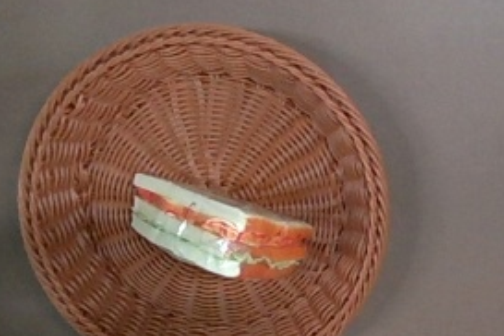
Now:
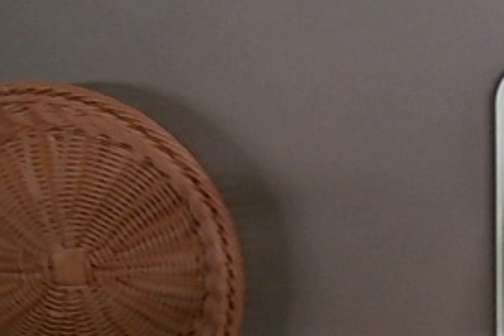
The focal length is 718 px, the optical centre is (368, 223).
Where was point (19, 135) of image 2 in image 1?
[167, 80]
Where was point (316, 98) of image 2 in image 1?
[448, 41]
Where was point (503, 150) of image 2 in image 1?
out of view
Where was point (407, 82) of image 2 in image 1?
out of view
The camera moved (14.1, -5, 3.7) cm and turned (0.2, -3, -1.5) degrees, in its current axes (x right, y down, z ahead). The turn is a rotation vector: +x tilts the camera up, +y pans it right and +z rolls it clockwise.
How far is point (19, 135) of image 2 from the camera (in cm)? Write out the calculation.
In image 1: (167, 80)
Lens distortion: small
Corrected for the turn = (167, 80) rotated by (-0.2, 3, 1.5) degrees = (211, 80)
Disparity in x = 211 - 19 = 192 px
Pixels from centre = 211 - 368 = -157 px
Depth = (focal length * move right - pixels from centre * move ahead) / disparity = (718 * 14.1 - (-157) * 3.7) / 192 = (10123.8 - (-580.9)) / 192 = 10704.7 / 192 = 55.8 cm
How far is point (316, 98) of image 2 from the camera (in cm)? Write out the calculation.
In image 1: (448, 41)
Lens distortion: small
Corrected for the turn = (448, 41) rotated by (-0.2, 3, 1.5) degrees = (491, 45)
Disparity in x = 491 - 316 = 175 px
Pixels from centre = 491 - 368 = 123 px
Depth = (focal length * move right - pixels from centre * move ahead) / disparity = (718 * 14.1 - 123 * 3.7) / 175 = (10123.8 - 455.1) / 175 = 9668.7 / 175 = 55.2 cm
